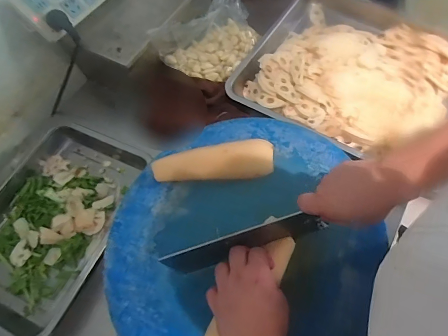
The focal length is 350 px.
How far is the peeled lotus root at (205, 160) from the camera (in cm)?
57.3
